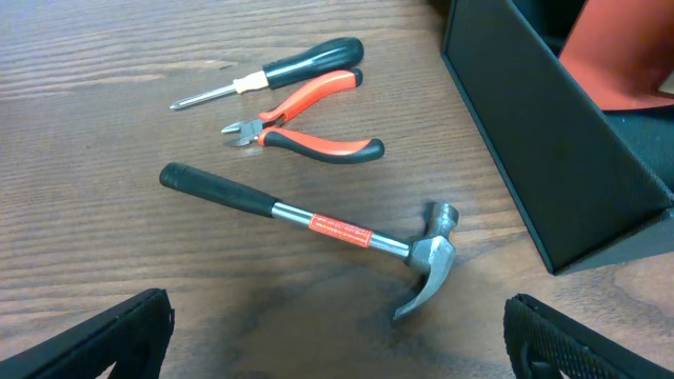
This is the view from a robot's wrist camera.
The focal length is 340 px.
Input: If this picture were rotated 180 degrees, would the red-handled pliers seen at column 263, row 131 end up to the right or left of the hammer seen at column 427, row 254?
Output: right
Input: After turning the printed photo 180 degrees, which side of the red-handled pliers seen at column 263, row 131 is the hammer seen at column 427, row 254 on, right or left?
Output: left
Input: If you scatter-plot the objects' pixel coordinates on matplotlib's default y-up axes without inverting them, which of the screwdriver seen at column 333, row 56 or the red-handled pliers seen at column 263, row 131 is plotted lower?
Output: the screwdriver
